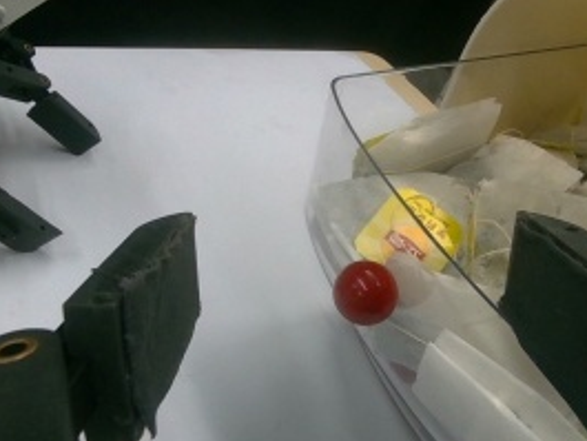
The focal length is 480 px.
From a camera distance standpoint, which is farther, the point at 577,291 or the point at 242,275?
the point at 242,275

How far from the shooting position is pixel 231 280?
0.920 ft

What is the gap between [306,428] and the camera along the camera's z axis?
0.754 feet

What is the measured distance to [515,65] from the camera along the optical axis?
0.182 meters

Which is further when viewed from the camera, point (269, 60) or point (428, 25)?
point (428, 25)

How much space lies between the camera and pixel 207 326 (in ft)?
0.835

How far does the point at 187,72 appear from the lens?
42.9 centimetres

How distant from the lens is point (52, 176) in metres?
0.303

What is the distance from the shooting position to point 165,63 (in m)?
0.432

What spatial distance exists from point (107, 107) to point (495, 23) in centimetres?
29.1

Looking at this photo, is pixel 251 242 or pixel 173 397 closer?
pixel 173 397

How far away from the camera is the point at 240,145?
37.4cm

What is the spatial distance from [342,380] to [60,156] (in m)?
0.227

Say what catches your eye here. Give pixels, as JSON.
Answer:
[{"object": "red knob", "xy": [366, 291]}]

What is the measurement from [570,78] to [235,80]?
30.5 centimetres

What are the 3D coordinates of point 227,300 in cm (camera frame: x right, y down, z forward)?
(-3.7, 4.4, 27.0)

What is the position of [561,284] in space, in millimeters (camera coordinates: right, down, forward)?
(46, 11, 80)
